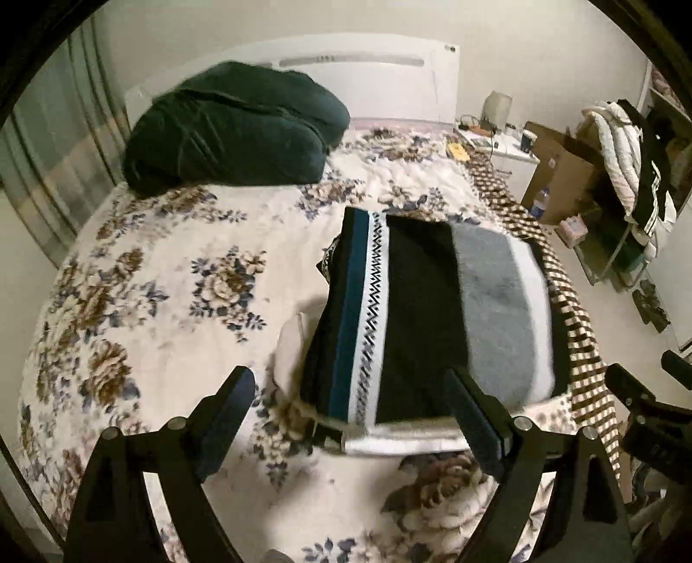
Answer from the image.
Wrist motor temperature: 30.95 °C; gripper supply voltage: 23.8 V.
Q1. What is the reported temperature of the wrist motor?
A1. 30.95 °C.

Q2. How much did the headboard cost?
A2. The photo cannot show its price.

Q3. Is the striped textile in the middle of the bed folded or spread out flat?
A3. The striped textile is folded.

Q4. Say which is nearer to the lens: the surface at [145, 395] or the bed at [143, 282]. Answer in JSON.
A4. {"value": "surface at [145, 395]"}

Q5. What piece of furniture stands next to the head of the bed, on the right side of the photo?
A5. A white nightstand.

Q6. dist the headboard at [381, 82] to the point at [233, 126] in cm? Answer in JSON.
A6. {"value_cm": 77.2}

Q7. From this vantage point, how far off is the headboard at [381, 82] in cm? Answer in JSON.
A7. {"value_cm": 96.8}

